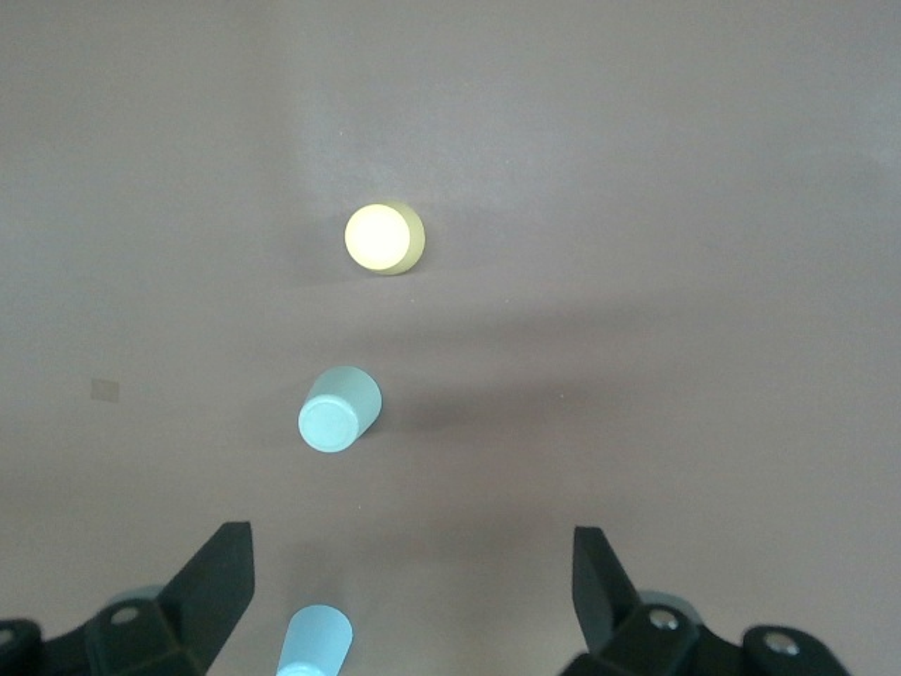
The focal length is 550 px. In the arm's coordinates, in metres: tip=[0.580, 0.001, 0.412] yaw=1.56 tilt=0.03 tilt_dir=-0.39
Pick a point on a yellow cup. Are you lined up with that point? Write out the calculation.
Yellow cup: pixel (383, 238)
Spot straight below the gripper: (444, 339)
Gap right in the picture ≈ -0.050 m
Gap up in the picture ≈ 0.101 m
Picture right, in the arm's axes = (cos(yaw), sin(yaw)) = (cos(1.56), sin(1.56)) = (0.011, 1.000)
Picture up, in the arm's axes = (-sin(yaw), cos(yaw)) = (-1.000, 0.011)
Move = gap right * picture right + gap up * picture up = -0.050 * (0.011, 1.000) + 0.101 * (-1.000, 0.011) = (-0.102, -0.049) m
Goal = tip + move = (0.580, 0.001) + (-0.102, -0.049) = (0.478, -0.048) m
Distance to move = sqrt((-0.102)^2 + (-0.049)^2) = 0.113 m
Lined up (within 0.02 m)? 0.113 >= 0.02, so no
